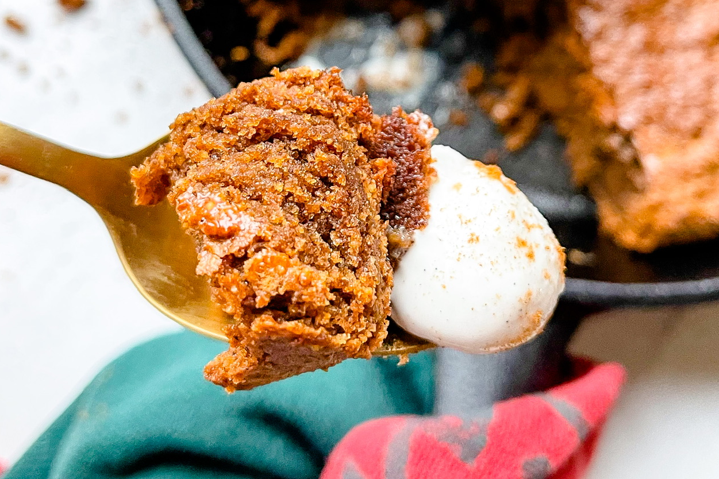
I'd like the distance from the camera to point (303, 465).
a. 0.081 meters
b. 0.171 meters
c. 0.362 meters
c
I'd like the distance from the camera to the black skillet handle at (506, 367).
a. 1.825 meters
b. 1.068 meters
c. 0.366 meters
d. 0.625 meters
c
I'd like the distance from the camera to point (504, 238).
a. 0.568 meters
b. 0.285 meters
b
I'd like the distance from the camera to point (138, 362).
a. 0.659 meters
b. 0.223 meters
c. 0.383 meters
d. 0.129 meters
c
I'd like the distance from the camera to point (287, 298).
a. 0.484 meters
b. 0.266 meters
b
